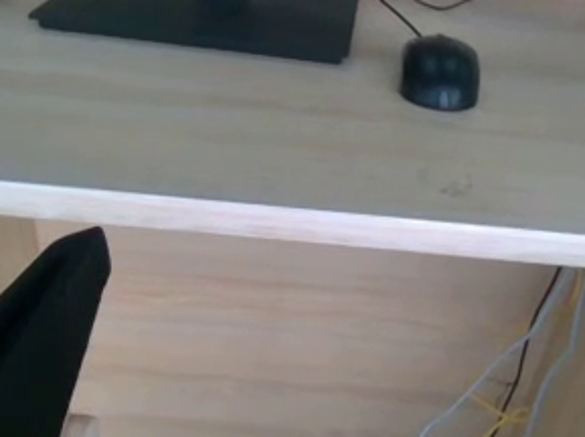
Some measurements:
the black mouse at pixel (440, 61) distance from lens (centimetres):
42.3
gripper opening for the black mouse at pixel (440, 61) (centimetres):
4.8
